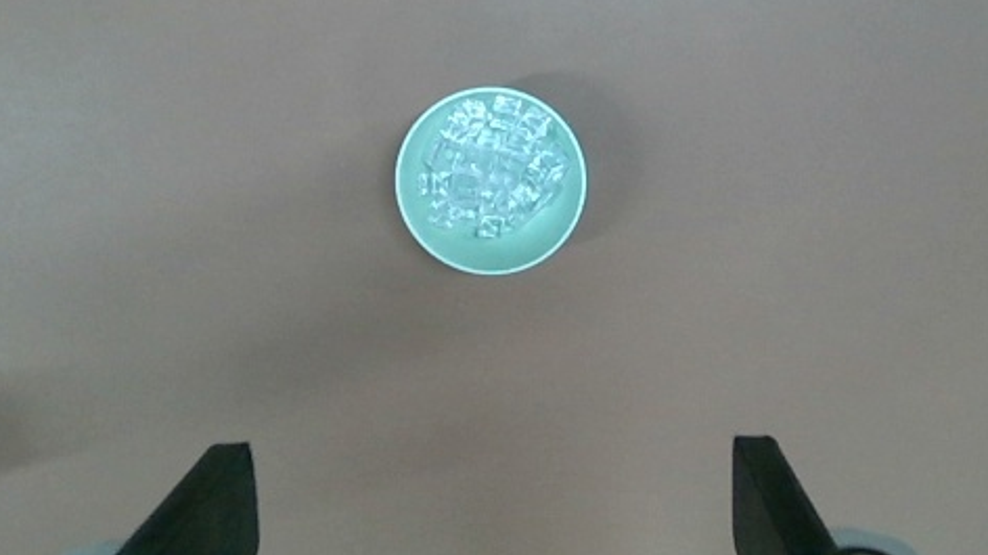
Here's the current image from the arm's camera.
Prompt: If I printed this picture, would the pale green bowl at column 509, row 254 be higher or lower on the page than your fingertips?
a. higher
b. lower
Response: a

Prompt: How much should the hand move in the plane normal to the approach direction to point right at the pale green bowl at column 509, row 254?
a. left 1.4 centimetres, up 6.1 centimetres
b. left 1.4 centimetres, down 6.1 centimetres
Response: b

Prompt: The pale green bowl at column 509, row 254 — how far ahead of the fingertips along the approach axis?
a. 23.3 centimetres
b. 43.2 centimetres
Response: b

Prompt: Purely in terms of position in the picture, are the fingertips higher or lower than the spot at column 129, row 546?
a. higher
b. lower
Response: a

